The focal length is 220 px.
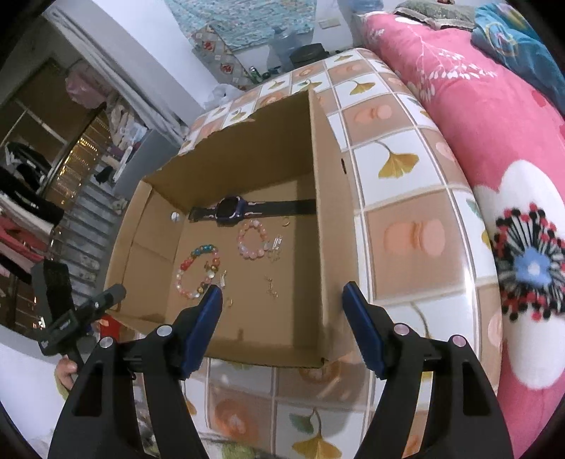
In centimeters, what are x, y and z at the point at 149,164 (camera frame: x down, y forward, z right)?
(-50.5, 132.5, -95.9)

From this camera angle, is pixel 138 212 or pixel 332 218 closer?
pixel 332 218

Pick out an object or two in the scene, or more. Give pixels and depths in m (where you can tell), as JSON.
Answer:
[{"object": "dark watch", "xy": [230, 208], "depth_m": 0.292}, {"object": "butterfly charm", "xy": [275, 247], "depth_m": 0.250}, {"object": "multicoloured bead bracelet", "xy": [196, 270]}, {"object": "open cardboard box", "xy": [328, 219], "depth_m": 0.128}, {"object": "pink flowered bed", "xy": [494, 141]}, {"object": "pink bead bracelet", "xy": [253, 240]}]

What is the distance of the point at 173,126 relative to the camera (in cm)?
158.5

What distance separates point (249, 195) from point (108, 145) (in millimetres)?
2688

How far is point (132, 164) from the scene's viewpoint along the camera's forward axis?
1.213 metres

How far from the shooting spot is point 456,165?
17.6 cm

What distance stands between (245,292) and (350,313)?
0.167m

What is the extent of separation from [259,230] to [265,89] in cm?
44.0

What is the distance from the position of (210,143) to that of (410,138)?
0.808ft

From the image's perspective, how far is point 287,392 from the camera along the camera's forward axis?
0.175 meters

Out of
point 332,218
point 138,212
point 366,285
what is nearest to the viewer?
point 332,218

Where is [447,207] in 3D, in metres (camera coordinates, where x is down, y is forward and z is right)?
(-0.025, 0.159, 0.157)

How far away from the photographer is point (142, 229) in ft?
0.927

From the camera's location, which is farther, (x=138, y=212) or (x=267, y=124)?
(x=138, y=212)

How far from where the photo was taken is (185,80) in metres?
1.334

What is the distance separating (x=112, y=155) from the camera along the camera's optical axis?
1287 millimetres

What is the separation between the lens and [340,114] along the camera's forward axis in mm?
299
